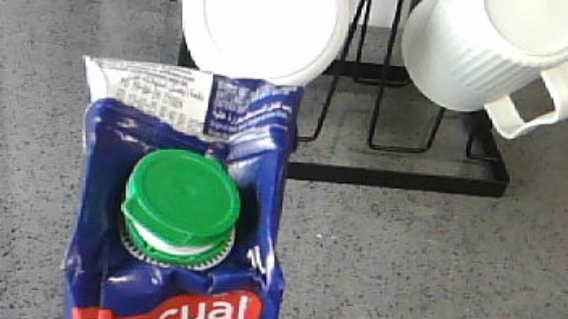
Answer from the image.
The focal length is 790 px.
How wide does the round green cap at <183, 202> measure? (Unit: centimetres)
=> around 2.9cm
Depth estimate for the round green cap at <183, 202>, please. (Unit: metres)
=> around 0.206m
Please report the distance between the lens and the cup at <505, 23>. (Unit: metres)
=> around 0.422m
